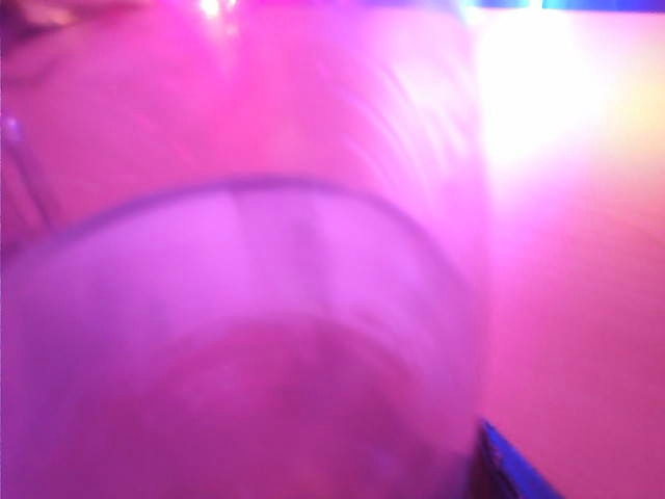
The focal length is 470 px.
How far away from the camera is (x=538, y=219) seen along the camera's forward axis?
27.2 centimetres

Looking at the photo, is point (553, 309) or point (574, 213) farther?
point (574, 213)

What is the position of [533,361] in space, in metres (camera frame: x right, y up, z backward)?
(0.082, -0.048, -0.200)

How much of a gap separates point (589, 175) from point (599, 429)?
0.589 ft

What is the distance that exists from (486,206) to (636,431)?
0.150 meters

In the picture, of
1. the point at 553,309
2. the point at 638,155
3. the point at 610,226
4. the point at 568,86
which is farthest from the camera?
the point at 568,86

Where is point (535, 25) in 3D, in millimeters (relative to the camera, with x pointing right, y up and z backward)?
(220, 248, -530)

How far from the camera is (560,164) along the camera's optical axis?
0.312 meters

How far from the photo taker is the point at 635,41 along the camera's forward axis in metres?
0.461

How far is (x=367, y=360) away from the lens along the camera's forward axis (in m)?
0.212

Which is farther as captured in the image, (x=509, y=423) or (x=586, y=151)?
(x=586, y=151)

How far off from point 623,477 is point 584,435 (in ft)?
0.058

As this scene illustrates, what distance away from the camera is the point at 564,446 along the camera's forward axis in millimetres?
171

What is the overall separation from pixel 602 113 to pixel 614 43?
0.534 ft

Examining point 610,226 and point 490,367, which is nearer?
point 490,367

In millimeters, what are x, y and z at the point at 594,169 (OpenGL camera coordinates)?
(163, 50, -302)

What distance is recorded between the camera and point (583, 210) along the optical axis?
0.893ft

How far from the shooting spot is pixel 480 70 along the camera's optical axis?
0.452m

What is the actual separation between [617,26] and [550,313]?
1.416 feet

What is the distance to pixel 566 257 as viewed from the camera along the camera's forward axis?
9.66 inches

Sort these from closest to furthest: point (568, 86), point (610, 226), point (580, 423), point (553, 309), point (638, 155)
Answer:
point (580, 423)
point (553, 309)
point (610, 226)
point (638, 155)
point (568, 86)

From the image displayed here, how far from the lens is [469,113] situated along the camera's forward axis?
0.386 meters

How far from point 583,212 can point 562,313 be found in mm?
83
